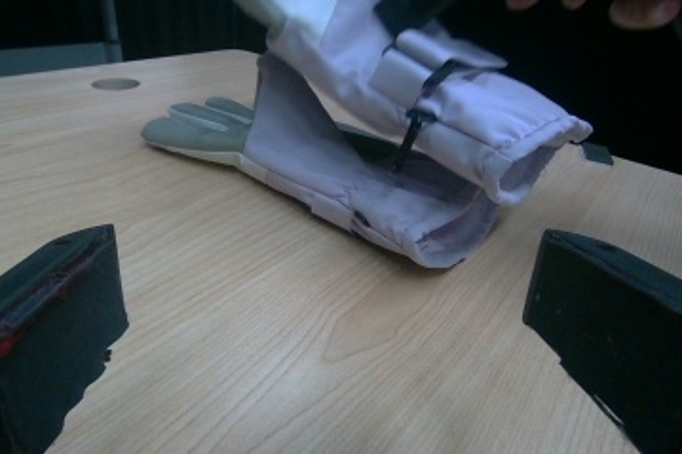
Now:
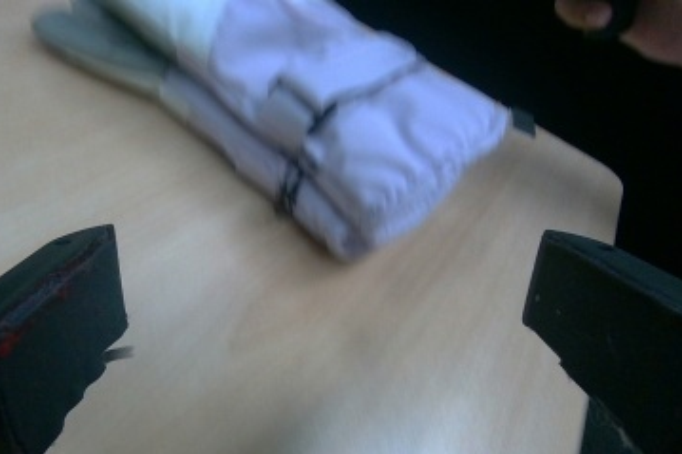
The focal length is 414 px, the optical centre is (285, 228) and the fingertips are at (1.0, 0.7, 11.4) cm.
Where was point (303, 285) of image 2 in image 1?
[390, 302]
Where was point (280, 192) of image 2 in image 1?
[353, 218]
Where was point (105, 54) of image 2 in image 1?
[195, 141]
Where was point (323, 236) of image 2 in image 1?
[401, 246]
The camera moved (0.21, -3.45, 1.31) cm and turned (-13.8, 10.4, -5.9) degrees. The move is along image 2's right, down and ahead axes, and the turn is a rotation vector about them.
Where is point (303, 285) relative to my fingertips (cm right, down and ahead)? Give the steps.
In image 1: (390, 302)
Lens distortion: small
With the camera's turn undone = (390, 302) rotated by (13.8, -10.4, 5.9) degrees = (309, 207)
Shift in y = 207 - 285 = -78 px
Pixels from centre = 207 - 228 = -21 px
Depth = (focal length · move down - pixels from centre · move ahead) / shift = (414 · (-3.45) - (-21) · 1.31) / (-78) = (-1428.3 - (-27.51)) / (-78) = -1400.79 / (-78) = 18.0 cm
Right of the camera = (x - centre x) · depth / focal length = (303 - 285) · 18.0 / 414 = 0.8 cm
Down from the camera = (y - centre y) · depth / focal length = (285 - 228) · 18.0 / 414 = 2.5 cm
From the fingertips = (right, down, depth) - fingertips = (0.8, 2.5, 18.0) - (1.0, 0.7, 11.4) = (-0.2, 1.8, 6.6) cm
Between the fingers? no
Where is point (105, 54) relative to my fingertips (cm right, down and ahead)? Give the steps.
In image 1: (195, 141)
Lens distortion: small
With the camera's turn undone = (195, 141) rotated by (13.8, -10.4, 5.9) degrees = (116, 5)
Shift in y = 5 - 54 = -49 px
Pixels from centre = 5 - 228 = -223 px
Depth = (focal length · move down - pixels from centre · move ahead) / shift = (414 · (-3.45) - (-223) · 1.31) / (-49) = (-1428.3 - (-292.13)) / (-49) = -1136.17 / (-49) = 23.2 cm
Right of the camera = (x - centre x) · depth / focal length = (105 - 285) · 23.2 / 414 = -10.1 cm
Down from the camera = (y - centre y) · depth / focal length = (54 - 228) · 23.2 / 414 = -9.8 cm
From the fingertips = (right, down, depth) - fingertips = (-10.1, -9.8, 23.2) - (1.0, 0.7, 11.4) = (-11.1, -10.5, 11.8) cm
Between the fingers? no
